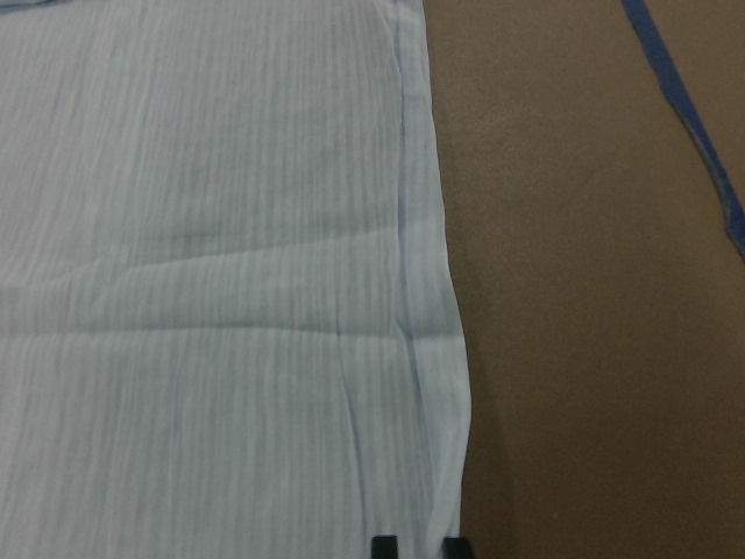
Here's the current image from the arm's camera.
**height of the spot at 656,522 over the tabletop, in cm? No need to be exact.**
about 0cm

